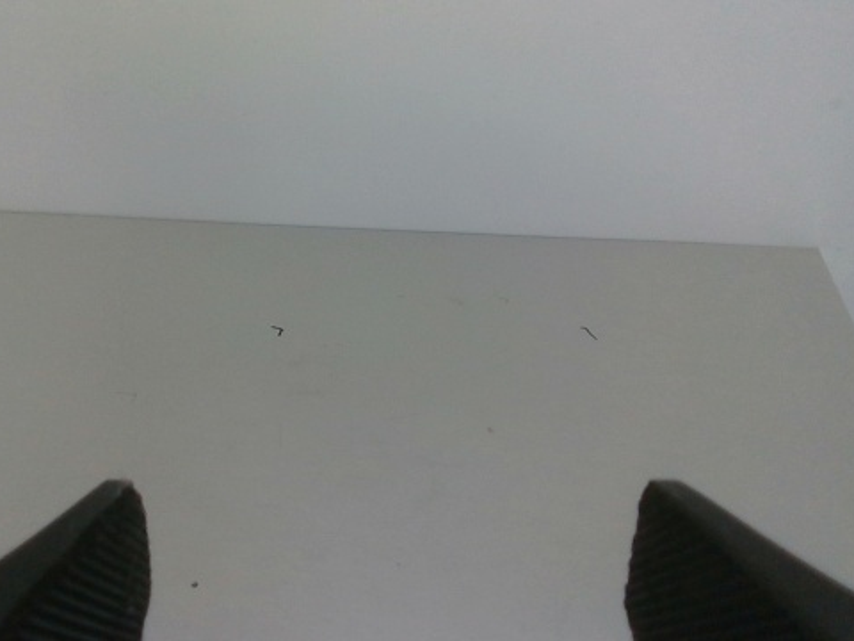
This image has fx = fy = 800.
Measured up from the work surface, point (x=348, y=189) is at 4 centimetres.
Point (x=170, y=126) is 9 centimetres above the work surface.
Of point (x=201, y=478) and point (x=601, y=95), point (x=601, y=95) is higher.
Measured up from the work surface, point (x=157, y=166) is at 5 centimetres.
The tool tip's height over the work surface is 24 centimetres.
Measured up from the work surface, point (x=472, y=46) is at 15 centimetres.
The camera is 34 centimetres above the work surface.
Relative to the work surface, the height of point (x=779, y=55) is 14 centimetres.
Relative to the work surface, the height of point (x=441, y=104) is 11 centimetres.
